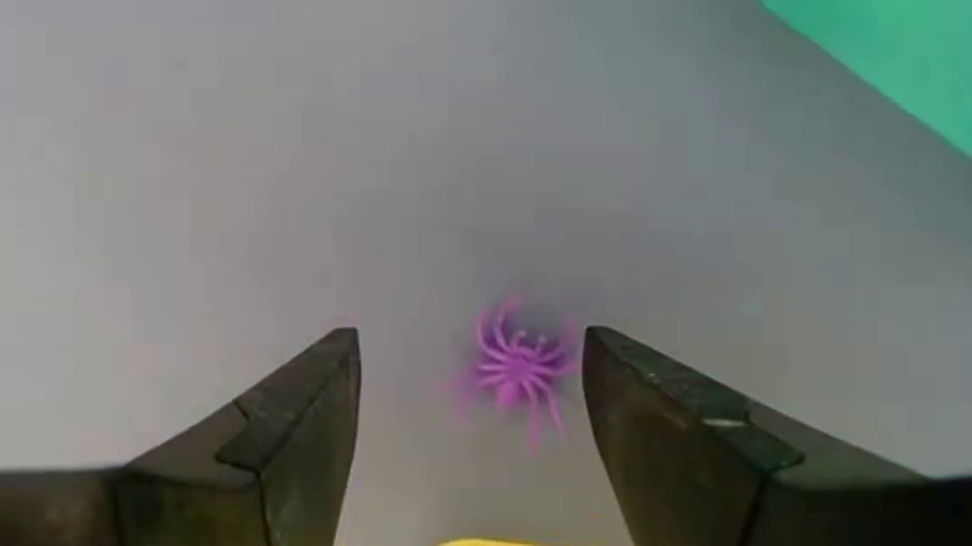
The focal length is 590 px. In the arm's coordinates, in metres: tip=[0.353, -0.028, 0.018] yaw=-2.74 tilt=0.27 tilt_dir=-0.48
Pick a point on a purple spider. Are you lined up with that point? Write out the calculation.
Purple spider: pixel (520, 367)
Where the gripper would land: (481, 329)
Gap right in the image ≈ 0.009 m
Gap up in the image ≈ -0.008 m
Image right, in the arm's axes = (cos(yaw), sin(yaw)) = (cos(-2.74), sin(-2.74)) = (-0.920, -0.391)
Image up, in the arm's axes = (-sin(yaw), cos(yaw)) = (0.391, -0.920)
Move = gap right * image right + gap up * image up = 0.009 * (-0.920, -0.391) + (-0.008) * (0.391, -0.920) = (-0.011, 0.004) m
New position = tip + move = (0.353, -0.028) + (-0.011, 0.004) = (0.342, -0.024) m
Length of the move = sqrt((-0.011)^2 + 0.004^2) = 0.012 m
Lined up (within 0.02 m)? 0.012 < 0.02, so yes
